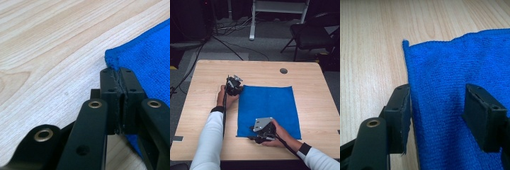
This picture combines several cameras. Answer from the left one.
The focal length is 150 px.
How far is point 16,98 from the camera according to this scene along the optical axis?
11.7cm

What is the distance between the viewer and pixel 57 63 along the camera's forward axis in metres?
0.126

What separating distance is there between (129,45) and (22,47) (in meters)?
0.090

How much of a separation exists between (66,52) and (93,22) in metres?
0.040

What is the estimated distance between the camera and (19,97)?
117 mm

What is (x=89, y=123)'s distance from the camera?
64 mm

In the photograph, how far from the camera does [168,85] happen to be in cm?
9.8

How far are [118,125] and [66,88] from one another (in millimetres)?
48

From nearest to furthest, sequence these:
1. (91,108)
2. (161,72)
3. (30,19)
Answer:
(91,108), (161,72), (30,19)

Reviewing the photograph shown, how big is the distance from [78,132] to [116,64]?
6.0cm

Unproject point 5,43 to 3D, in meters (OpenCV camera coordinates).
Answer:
(-0.068, -0.036, 0.141)

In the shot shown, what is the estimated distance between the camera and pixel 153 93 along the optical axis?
9.3 cm

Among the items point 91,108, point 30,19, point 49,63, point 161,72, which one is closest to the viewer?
point 91,108

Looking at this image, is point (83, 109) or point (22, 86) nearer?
point (83, 109)

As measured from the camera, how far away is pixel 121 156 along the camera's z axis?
9.2cm

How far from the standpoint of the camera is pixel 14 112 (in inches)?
4.43

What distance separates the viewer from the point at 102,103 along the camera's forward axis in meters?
0.077

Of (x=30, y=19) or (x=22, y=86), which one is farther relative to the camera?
(x=30, y=19)

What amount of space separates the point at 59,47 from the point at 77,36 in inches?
0.75

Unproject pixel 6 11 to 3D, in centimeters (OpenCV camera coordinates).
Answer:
(-7.6, -7.1, 15.8)

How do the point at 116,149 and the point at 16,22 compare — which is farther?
the point at 16,22

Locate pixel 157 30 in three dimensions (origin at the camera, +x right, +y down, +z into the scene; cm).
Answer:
(6.4, -4.9, 12.9)

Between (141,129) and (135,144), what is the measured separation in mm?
16
